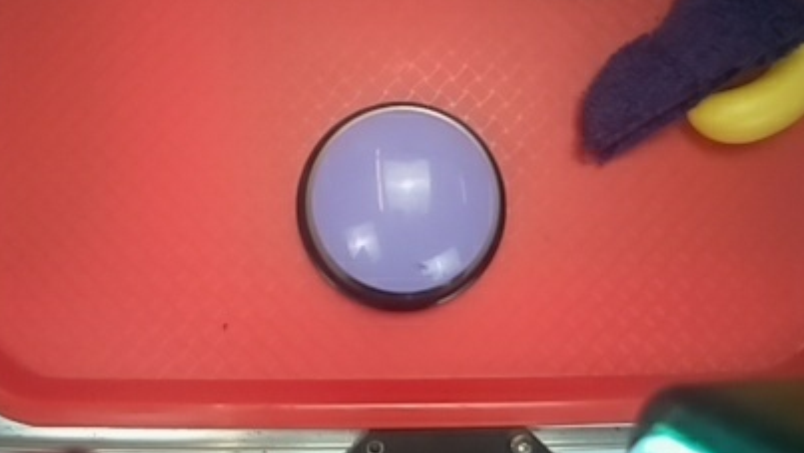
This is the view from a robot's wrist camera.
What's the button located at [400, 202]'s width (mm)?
80

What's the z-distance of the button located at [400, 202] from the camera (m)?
0.254

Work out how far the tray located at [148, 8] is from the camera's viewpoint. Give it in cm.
29.0

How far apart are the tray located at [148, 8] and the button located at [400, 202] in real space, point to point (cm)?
14.8

